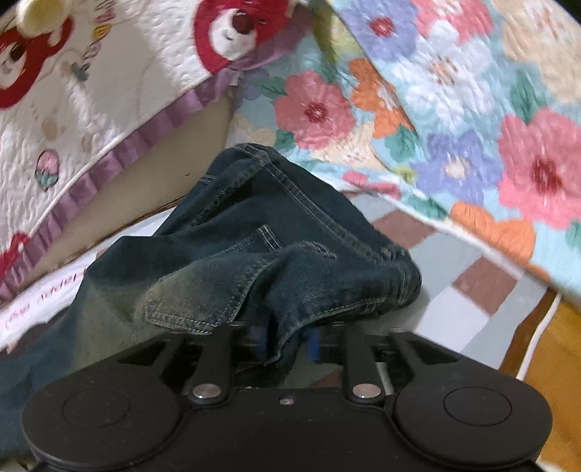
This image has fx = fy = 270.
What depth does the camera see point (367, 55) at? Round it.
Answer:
~35 cm
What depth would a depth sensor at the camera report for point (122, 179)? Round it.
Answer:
~41 cm
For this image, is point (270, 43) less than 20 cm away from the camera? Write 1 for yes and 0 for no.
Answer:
0
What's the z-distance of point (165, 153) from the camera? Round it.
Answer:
~43 cm
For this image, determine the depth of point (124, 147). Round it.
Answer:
~38 cm
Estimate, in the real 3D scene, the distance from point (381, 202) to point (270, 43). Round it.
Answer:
~33 cm
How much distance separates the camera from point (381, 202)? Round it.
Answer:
~35 cm
